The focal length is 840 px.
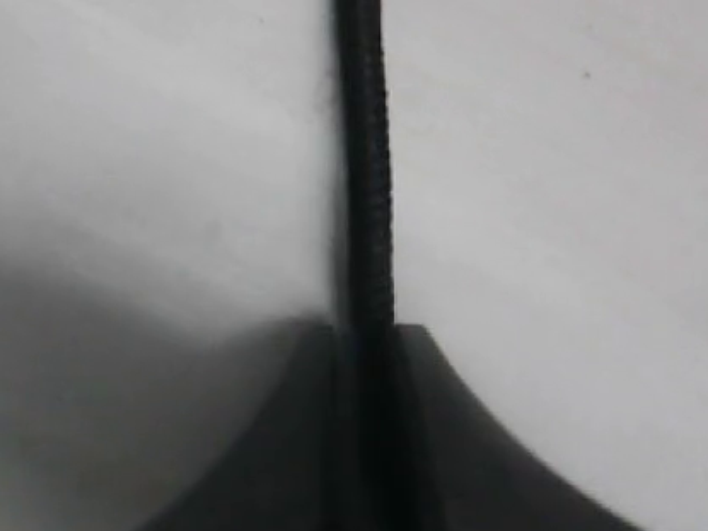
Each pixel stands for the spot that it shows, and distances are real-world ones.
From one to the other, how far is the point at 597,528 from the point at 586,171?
9.2cm

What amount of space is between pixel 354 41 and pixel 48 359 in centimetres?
6.5

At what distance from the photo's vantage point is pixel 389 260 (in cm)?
12.8

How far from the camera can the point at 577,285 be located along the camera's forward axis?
0.148 m

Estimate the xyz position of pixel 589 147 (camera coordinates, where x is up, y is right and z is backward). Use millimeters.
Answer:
(21, 42, -149)

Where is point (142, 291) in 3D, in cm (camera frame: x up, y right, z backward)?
(-0.4, -3.2, -12.7)

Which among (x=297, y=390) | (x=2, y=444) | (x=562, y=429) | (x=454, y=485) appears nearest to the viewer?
(x=454, y=485)

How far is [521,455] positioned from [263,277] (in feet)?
0.202

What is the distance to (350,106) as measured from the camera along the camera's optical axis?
12.9 cm

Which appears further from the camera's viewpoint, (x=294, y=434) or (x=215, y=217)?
(x=215, y=217)

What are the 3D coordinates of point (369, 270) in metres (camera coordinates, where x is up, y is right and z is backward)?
(-0.001, 0.002, -0.127)

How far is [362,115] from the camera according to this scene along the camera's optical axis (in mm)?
128

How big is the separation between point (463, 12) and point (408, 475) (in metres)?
0.089

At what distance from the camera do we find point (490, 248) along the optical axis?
143 mm

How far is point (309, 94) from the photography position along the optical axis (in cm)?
13.3

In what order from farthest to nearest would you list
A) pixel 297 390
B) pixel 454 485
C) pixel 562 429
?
pixel 562 429 → pixel 297 390 → pixel 454 485

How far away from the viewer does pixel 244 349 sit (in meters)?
0.131

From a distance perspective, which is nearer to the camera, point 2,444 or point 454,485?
point 454,485

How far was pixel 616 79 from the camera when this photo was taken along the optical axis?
0.492 feet

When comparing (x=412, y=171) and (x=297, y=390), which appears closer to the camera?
(x=297, y=390)

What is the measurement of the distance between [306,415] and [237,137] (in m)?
0.055

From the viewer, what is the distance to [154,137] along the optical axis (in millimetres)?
127
